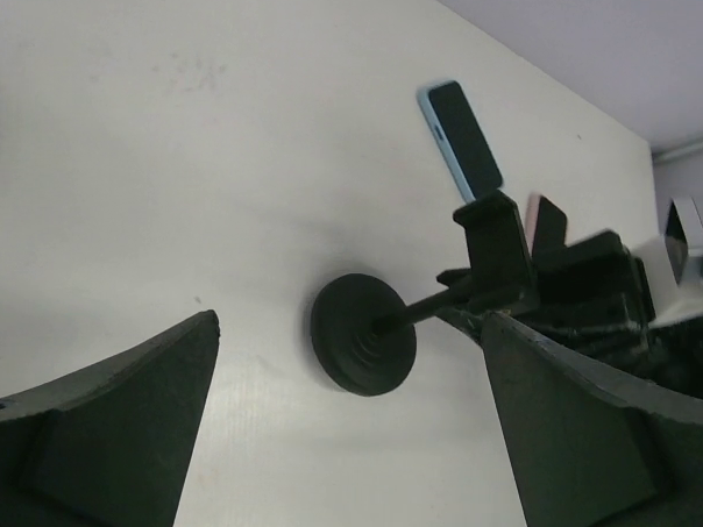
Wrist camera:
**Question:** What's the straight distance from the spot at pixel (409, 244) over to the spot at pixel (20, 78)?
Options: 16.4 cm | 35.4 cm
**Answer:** 35.4 cm

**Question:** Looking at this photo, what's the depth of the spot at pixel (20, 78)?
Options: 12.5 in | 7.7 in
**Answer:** 12.5 in

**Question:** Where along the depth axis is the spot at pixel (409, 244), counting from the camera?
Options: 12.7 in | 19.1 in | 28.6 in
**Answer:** 19.1 in

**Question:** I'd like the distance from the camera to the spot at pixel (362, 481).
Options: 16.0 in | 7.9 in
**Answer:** 16.0 in

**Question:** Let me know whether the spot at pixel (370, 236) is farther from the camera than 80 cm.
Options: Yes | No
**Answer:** No

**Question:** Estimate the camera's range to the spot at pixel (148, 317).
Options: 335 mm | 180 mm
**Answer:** 335 mm

